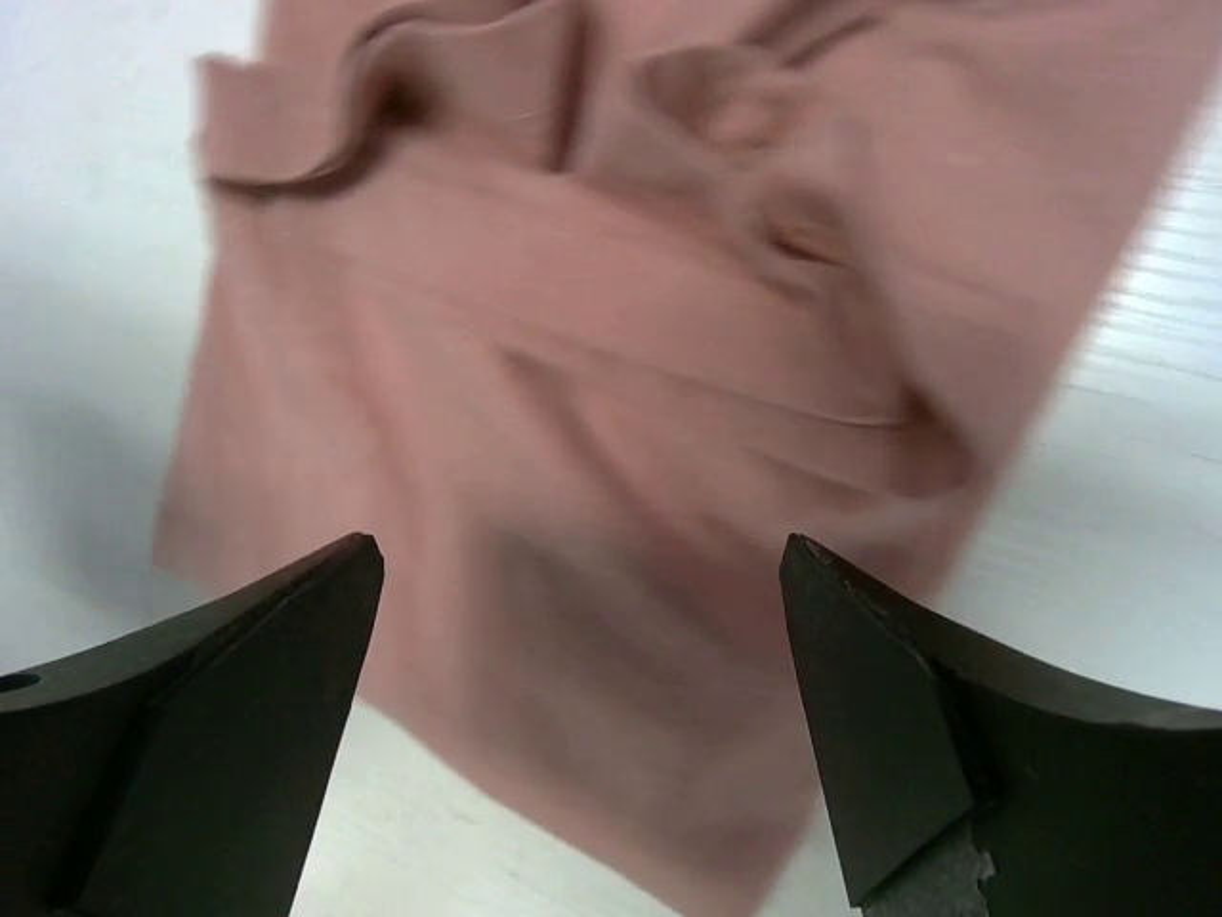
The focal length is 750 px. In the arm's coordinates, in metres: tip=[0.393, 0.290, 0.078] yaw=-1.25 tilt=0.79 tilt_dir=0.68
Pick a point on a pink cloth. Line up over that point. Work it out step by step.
Pink cloth: pixel (673, 285)
Spot straight below the gripper: (659, 501)
Gap right in the image ~ 0.003 m
Gap up in the image ~ 0.056 m
Image right, in the arm's axes = (cos(yaw), sin(yaw)) = (cos(-1.25), sin(-1.25)) = (0.315, -0.949)
Image up, in the arm's axes = (-sin(yaw), cos(yaw)) = (0.949, 0.315)
Move = gap right * image right + gap up * image up = 0.003 * (0.315, -0.949) + 0.056 * (0.949, 0.315) = (0.054, 0.015) m
Target = tip + move = (0.393, 0.290) + (0.054, 0.015) = (0.447, 0.305) m
Length of the move = sqrt(0.054**2 + 0.015**2) = 0.056 m
Already lined up (within 0.02 m)? 0.056 >= 0.02, so no
